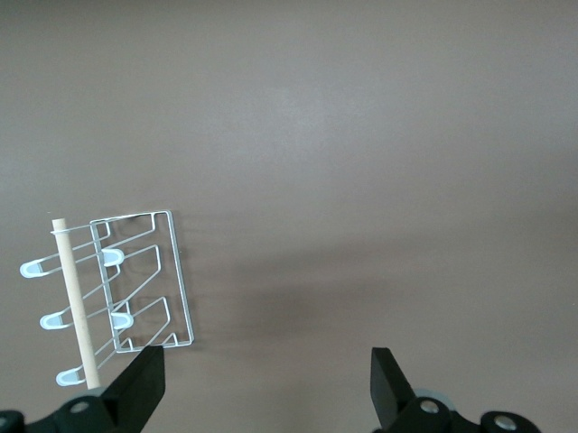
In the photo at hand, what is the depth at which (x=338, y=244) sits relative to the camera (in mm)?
556

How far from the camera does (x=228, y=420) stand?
1.977 feet

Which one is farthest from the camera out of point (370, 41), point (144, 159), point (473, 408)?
point (473, 408)

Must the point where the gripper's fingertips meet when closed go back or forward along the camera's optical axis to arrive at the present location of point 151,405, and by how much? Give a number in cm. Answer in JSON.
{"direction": "back", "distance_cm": 2.9}

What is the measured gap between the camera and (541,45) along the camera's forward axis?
0.51 meters

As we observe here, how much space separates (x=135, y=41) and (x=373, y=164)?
0.41 metres

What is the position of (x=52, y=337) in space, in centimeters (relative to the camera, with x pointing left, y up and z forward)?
(41.0, -20.2, 59.5)

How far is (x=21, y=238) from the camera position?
574 millimetres

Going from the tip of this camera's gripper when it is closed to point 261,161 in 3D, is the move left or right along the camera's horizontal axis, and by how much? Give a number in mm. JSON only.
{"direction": "left", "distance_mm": 37}

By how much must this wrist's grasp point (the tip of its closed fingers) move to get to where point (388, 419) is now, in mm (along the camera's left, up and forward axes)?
(-43, -5, -48)

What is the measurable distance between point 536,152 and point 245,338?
1.780 ft

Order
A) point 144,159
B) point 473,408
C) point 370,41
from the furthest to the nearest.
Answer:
point 473,408 → point 144,159 → point 370,41

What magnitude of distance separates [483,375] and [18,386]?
79.9 cm

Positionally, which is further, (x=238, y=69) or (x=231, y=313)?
(x=231, y=313)

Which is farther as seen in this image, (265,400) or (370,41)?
(265,400)

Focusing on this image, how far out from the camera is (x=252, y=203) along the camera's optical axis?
55.2 centimetres

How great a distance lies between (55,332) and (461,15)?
821 millimetres

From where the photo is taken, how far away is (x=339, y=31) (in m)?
0.51

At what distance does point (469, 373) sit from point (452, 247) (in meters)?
0.22

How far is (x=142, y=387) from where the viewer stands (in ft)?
0.42

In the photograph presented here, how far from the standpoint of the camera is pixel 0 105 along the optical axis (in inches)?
21.49

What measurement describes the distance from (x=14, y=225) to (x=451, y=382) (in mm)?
769

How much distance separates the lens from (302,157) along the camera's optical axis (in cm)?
54.0

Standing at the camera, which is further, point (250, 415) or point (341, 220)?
point (250, 415)

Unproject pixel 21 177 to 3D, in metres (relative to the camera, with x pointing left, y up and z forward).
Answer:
(0.437, 0.070, 0.560)

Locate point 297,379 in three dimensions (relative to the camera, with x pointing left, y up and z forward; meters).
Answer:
(-0.009, -0.268, 0.588)

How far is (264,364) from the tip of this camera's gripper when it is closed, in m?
0.46
